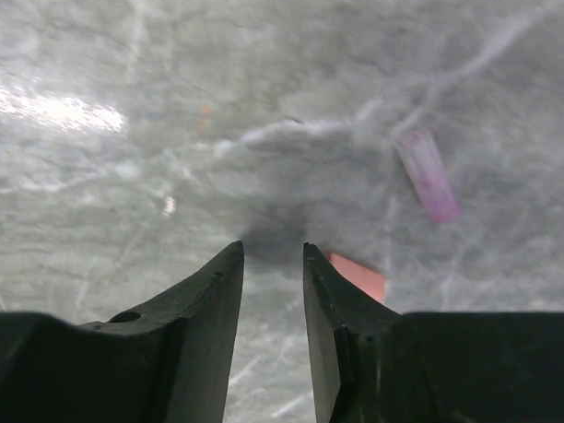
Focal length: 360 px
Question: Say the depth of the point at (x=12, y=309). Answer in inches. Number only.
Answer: 6.3

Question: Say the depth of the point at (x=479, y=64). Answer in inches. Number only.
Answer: 4.9

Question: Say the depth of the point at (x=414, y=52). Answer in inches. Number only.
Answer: 4.7

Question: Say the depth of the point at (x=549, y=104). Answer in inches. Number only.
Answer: 5.3

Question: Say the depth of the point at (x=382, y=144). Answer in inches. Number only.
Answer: 5.4

